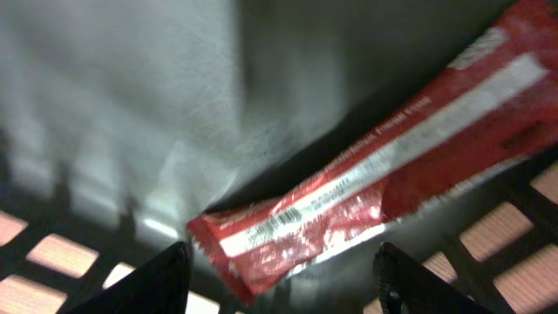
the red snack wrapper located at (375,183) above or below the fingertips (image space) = above
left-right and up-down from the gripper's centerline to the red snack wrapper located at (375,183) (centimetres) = right by 4 / up by 2
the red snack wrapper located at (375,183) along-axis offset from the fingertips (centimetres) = 2
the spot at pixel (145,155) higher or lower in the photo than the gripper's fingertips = higher
